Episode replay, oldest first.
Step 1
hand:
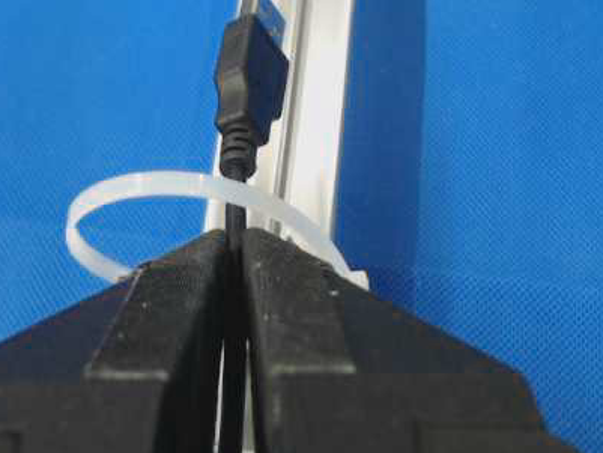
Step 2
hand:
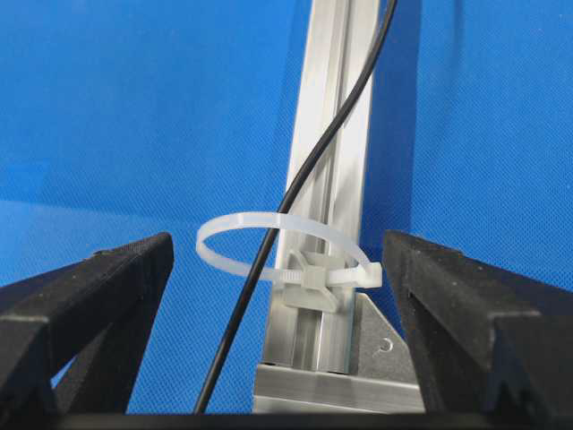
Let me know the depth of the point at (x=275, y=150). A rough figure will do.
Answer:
256 mm.
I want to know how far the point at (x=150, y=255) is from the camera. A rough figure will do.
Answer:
137 mm.
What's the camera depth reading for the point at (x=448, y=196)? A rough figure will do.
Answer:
245 mm.
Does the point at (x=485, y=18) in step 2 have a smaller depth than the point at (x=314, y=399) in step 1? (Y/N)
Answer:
N.
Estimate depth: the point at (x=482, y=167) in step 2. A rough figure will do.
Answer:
250 mm.
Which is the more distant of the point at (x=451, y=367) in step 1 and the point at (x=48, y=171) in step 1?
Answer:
The point at (x=48, y=171) in step 1.
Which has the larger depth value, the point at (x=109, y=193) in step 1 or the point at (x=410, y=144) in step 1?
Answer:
The point at (x=410, y=144) in step 1.
